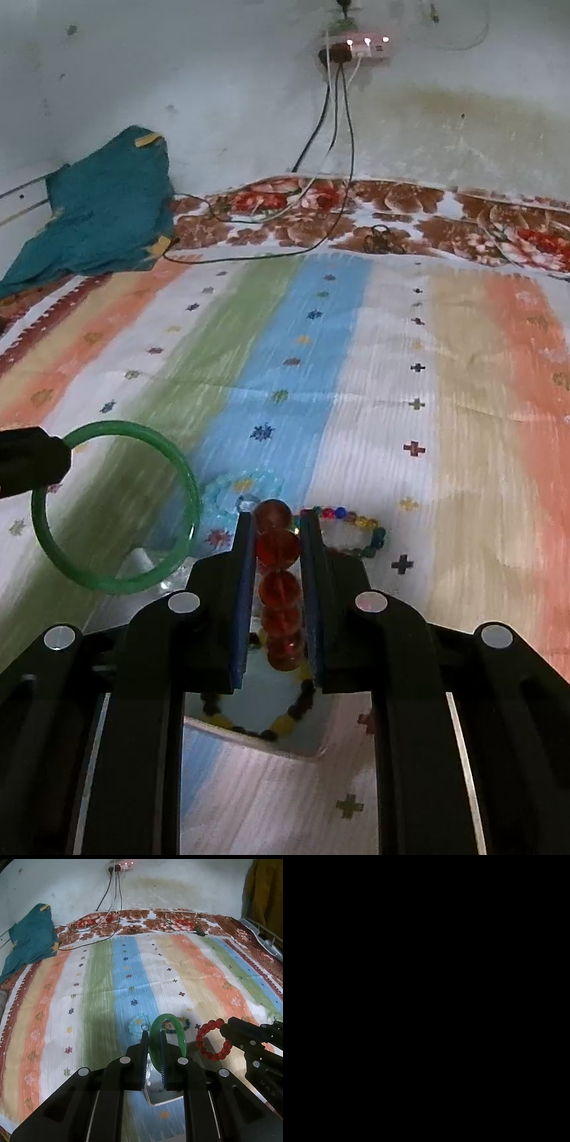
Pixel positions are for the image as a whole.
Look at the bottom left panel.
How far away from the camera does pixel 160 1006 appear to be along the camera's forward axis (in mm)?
364

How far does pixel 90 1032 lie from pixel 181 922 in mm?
873

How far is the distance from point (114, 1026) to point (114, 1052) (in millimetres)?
68

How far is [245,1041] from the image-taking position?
100 mm

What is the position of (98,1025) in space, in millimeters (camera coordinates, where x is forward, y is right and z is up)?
(325, -108, -62)

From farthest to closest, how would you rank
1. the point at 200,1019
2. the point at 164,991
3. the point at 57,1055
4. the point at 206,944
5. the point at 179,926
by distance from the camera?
the point at 179,926 → the point at 206,944 → the point at 164,991 → the point at 200,1019 → the point at 57,1055

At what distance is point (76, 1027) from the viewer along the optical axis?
0.318 metres

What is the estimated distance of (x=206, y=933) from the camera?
755 millimetres

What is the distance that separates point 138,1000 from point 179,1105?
288 millimetres

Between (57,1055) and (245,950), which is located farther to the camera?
(245,950)

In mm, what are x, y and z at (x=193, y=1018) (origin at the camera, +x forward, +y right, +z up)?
(334, 137, -49)

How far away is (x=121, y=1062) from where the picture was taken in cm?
7.6

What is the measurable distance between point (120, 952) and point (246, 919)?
1.277 meters

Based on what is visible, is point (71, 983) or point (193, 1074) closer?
point (193, 1074)

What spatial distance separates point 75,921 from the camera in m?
0.775

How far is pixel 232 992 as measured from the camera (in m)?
0.396

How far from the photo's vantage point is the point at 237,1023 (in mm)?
124
